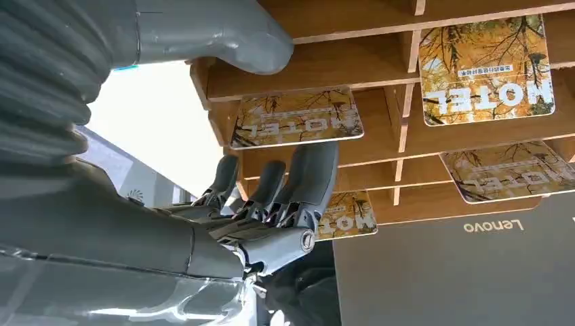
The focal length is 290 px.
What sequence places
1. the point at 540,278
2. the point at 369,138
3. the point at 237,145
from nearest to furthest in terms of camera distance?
1. the point at 237,145
2. the point at 369,138
3. the point at 540,278

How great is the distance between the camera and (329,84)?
0.456 feet

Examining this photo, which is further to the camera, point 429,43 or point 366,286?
point 366,286

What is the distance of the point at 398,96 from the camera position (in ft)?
0.528

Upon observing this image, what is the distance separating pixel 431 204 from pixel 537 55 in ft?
0.370

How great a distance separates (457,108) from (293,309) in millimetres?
551

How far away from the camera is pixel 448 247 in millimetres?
321

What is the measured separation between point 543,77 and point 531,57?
10 millimetres

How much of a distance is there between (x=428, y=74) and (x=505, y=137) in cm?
7.6

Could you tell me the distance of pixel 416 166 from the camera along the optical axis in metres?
0.195

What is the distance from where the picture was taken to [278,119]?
0.430 feet

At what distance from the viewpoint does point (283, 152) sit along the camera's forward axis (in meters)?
0.192

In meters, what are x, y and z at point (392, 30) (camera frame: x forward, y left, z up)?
(0.120, -0.043, 0.056)

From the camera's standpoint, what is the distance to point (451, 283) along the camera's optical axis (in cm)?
30.1

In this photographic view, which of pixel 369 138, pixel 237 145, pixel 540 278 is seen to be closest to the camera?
pixel 237 145

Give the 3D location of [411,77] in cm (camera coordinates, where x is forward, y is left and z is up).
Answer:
(13.4, -5.7, 4.0)

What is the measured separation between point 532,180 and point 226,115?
164 mm

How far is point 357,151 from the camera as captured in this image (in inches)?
7.12

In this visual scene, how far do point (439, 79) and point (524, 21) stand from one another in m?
0.048

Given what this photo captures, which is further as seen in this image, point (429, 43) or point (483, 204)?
point (483, 204)

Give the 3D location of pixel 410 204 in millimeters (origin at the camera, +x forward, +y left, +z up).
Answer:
(215, -90, -29)

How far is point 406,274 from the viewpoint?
312 millimetres

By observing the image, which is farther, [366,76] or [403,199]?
[403,199]
